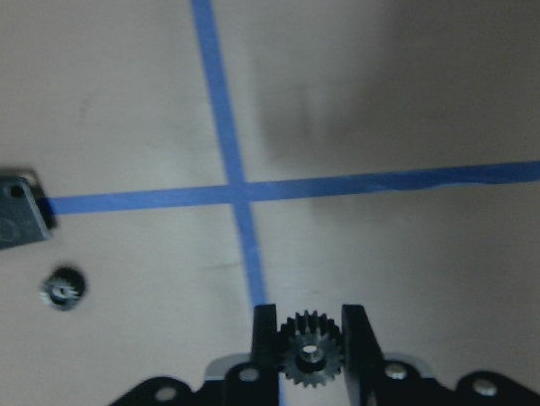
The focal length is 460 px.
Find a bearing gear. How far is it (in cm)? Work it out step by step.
Pixel: (308, 336)
Edges: (309, 312), (313, 386)
Size in the image = √((313 − 309)² + (386 − 312)²) = 74 px
Real size ≈ 2.3 cm
Depth = focal length × real size ÷ size in the image = 460 × 2.3 ÷ 74 = 14.3 cm
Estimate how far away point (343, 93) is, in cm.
21.7
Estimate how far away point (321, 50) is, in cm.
21.3
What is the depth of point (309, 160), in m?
0.227
